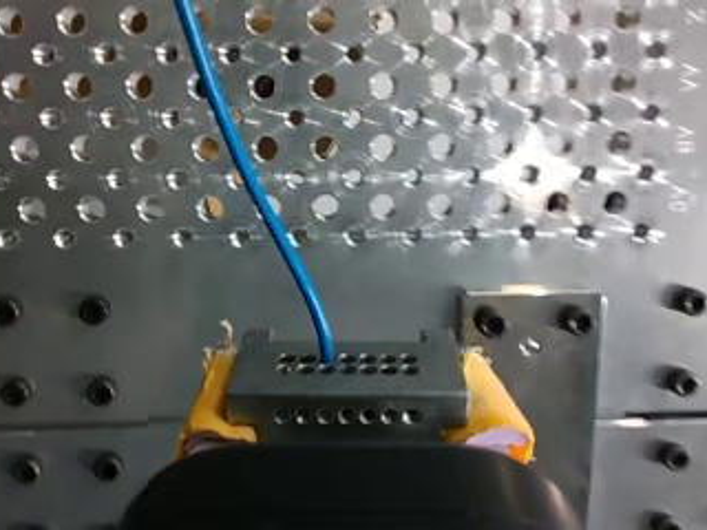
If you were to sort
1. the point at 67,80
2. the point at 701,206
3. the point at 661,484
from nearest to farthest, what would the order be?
the point at 67,80 < the point at 701,206 < the point at 661,484

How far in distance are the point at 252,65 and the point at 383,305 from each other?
0.094 meters

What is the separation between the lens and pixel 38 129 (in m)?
0.221

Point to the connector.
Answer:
(341,387)

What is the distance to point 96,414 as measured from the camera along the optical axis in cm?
24.2

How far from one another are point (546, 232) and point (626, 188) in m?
0.031

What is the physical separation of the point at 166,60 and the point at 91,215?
5.8 centimetres

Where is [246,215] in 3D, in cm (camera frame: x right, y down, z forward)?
(-3.7, -1.7, 23.0)

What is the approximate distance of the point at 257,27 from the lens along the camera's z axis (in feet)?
0.716

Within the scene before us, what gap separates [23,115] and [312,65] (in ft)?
0.319

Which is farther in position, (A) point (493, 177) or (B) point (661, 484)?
(B) point (661, 484)

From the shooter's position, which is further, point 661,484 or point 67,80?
point 661,484

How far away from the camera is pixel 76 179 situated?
22.5cm

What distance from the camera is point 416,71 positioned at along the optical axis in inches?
8.79

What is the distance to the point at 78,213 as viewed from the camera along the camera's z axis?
0.227 metres

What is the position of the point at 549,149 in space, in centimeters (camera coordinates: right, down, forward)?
(6.7, -4.0, 23.1)

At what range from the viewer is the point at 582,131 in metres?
0.230

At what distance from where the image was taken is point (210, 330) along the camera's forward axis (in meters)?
0.237
